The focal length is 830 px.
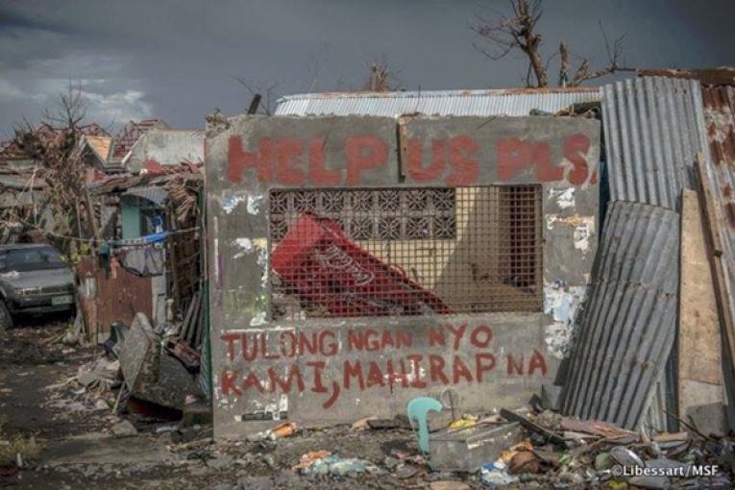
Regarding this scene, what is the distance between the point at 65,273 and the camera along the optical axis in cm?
1728

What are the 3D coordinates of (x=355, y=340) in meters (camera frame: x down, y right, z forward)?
(0.91, -0.12, 7.91)

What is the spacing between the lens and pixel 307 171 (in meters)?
7.84

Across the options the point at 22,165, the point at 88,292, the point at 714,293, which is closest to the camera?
the point at 714,293

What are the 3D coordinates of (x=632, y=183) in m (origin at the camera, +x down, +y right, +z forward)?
(-0.57, 2.47, 7.77)

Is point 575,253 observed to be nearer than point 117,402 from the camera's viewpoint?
Yes

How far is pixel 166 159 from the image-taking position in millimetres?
22750

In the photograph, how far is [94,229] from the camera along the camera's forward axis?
17.3 meters

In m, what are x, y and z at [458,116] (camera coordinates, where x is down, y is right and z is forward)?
(-1.23, 0.88, 8.02)

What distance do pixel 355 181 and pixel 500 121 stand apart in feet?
4.93

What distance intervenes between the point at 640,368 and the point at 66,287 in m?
12.8

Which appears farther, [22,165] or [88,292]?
[22,165]

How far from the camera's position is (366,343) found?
7.93 m

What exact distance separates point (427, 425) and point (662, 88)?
12.8 feet

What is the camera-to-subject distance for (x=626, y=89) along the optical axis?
8.07m

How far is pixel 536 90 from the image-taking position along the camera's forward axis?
1772 cm

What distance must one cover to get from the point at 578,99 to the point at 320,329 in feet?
36.7

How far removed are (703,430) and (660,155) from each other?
2503 mm

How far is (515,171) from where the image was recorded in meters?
8.02

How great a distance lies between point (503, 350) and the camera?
805 cm

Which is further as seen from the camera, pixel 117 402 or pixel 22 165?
pixel 22 165

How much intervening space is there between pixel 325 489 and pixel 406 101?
12.5 m

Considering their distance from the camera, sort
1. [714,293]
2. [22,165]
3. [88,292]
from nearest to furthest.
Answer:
[714,293], [88,292], [22,165]
